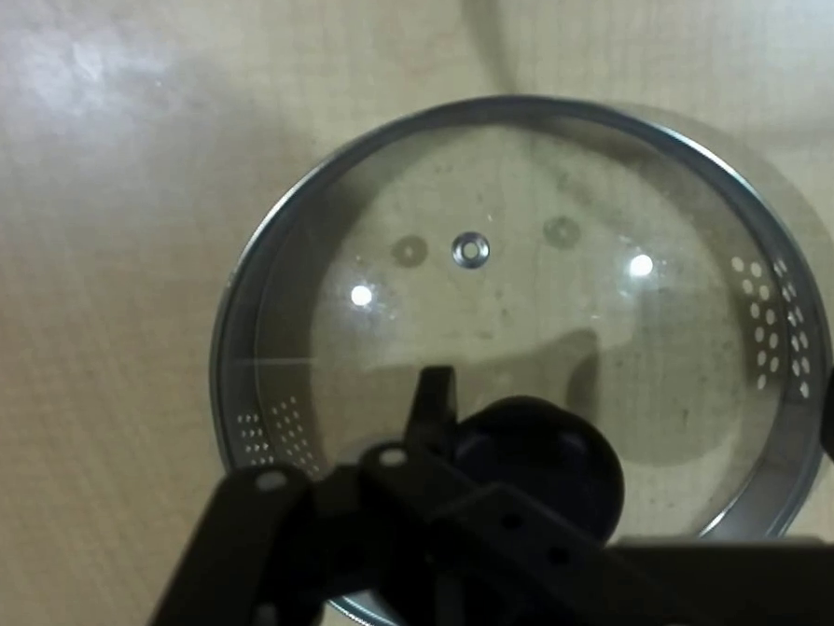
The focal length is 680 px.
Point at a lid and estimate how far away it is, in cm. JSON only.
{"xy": [513, 306], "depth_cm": 24.9}
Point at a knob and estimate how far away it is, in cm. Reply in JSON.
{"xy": [551, 454], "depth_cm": 18.0}
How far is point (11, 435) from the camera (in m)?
0.268
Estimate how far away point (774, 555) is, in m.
0.095
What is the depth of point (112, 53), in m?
0.223
